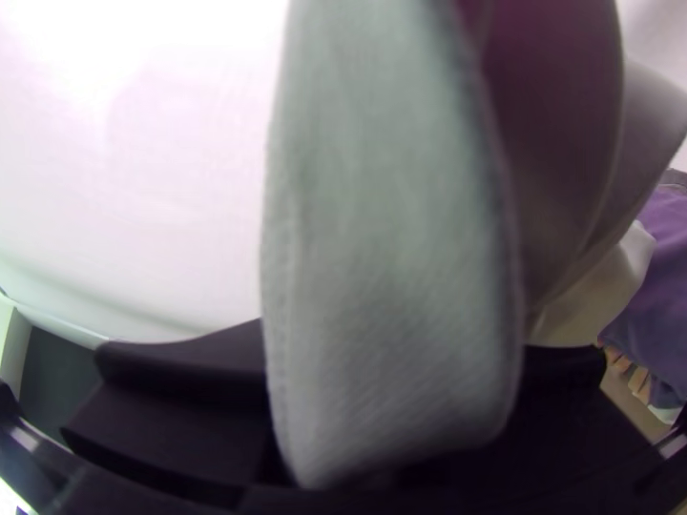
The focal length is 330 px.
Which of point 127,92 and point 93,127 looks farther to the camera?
point 93,127

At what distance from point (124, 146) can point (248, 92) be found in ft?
0.569

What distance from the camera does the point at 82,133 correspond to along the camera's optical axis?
270 mm

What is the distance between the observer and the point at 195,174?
13.41 inches

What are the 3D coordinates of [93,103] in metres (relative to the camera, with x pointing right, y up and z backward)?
(-0.267, 0.150, -0.240)

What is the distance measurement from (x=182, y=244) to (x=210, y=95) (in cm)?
27.9

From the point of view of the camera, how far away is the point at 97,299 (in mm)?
703

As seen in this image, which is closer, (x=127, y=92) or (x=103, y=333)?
(x=127, y=92)

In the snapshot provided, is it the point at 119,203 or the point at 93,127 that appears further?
the point at 119,203

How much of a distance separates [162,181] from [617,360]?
1.708 feet

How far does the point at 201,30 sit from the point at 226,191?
199 mm

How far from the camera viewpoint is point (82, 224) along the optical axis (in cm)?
42.3

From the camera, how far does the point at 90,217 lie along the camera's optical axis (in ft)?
1.342

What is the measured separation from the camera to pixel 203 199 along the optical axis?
0.380m

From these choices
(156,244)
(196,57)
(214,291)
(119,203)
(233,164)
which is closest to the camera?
(196,57)

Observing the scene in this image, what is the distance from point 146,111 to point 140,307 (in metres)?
0.609

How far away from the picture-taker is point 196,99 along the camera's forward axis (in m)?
0.257

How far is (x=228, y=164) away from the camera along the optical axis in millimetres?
330

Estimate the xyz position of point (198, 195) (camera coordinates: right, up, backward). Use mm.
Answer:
(-179, 73, -372)

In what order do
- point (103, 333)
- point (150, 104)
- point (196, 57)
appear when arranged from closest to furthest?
point (196, 57) < point (150, 104) < point (103, 333)

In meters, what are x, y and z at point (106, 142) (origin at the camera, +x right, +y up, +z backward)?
(-0.277, 0.123, -0.289)

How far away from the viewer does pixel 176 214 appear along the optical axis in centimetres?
40.4

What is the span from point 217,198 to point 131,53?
0.679ft
